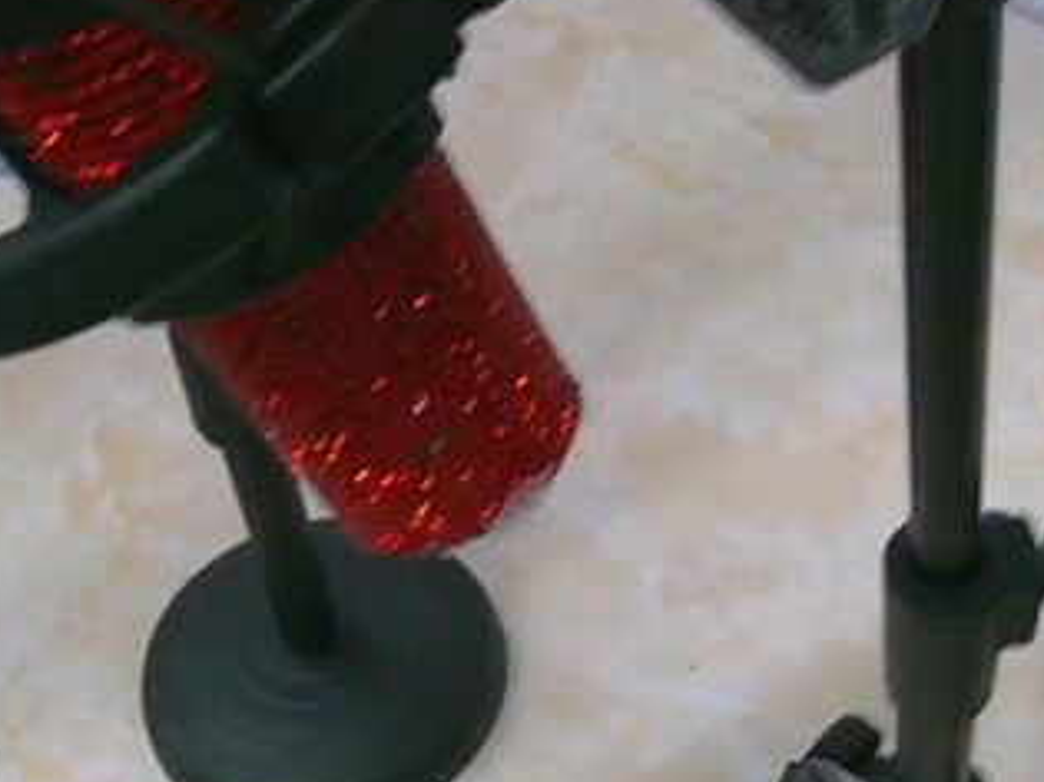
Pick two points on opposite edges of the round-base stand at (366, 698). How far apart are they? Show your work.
True span ≈ 10.7 cm
Edge pixels: (155, 636), (488, 735)
Span in the image = √((488 − 155)² + (735 − 636)²) = 347 px
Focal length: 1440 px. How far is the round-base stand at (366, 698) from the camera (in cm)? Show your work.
Depth = focal length × true span / span in the image = 1440 × 10.7 / 347 = 44.4 cm
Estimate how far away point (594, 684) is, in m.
0.423
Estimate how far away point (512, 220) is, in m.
0.573
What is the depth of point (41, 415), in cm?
53.4
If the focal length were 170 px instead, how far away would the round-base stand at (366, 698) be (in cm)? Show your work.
Depth = focal length × true span / span in the image = 170 × 10.7 / 347 = 5.2 cm
